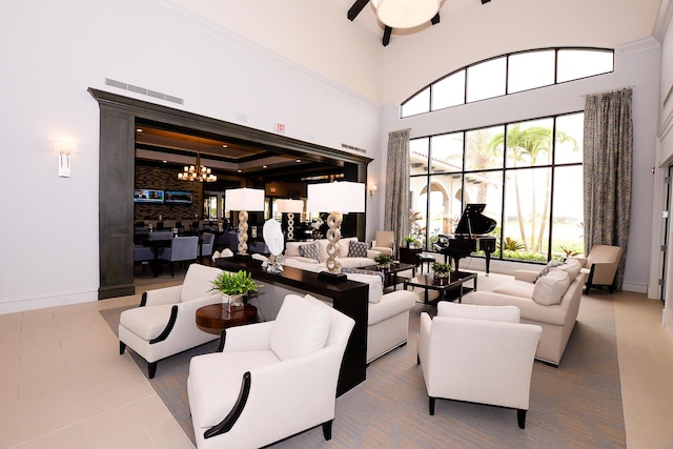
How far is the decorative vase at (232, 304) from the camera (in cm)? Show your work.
Edge pixels: (221, 303), (244, 303)
True span ≈ 21.3 cm
Span in pixels = 244 − 221 = 23 px
Focal length ≈ 310 px
Depth = focal length × true span / span in pixels = 310 × 21.3 / 23 = 287.1 cm
